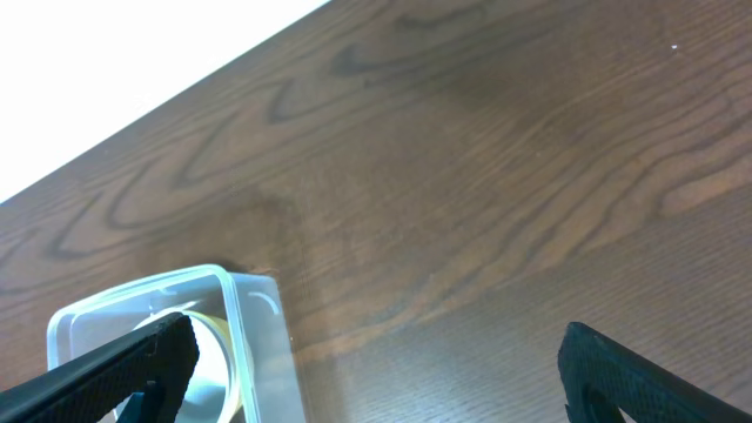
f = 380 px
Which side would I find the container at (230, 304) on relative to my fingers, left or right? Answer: Left
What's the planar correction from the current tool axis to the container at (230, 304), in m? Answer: 0.107 metres left; 0.112 metres down
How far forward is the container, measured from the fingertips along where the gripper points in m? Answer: 0.158 metres
